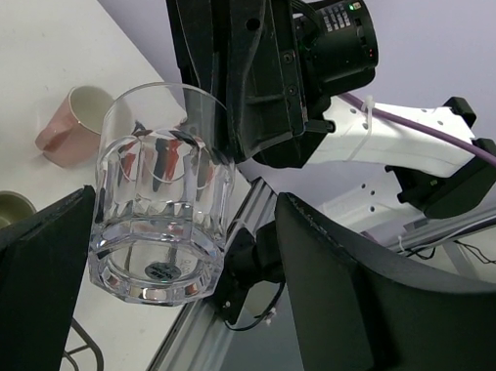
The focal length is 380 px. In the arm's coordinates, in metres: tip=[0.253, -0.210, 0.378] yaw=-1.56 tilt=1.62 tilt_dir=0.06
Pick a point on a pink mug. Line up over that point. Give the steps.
Pink mug: at (69, 140)
Where the gripper would land: (185, 198)
Gap right in the picture ≈ 0.023 m, after correcting for the viewing angle (in raw pixels, the point is left of the landing spot)
Gap up in the picture ≈ 0.268 m
Picture right, in the arm's axes = (cos(yaw), sin(yaw)) = (cos(-1.56), sin(-1.56)) = (0.011, -1.000)
Picture up, in the arm's axes = (-sin(yaw), cos(yaw)) = (1.000, 0.011)
Move = gap right · picture right + gap up · picture up = 0.023 · (0.011, -1.000) + 0.268 · (1.000, 0.011) = (0.268, -0.020) m
Target = tip + move = (0.253, -0.210) + (0.268, -0.020) = (0.521, -0.230) m
Distance to move = √(0.268² + (-0.020)²) = 0.269 m
Lined up before the move (within 0.02 m)? 0.269 ≥ 0.02, so no
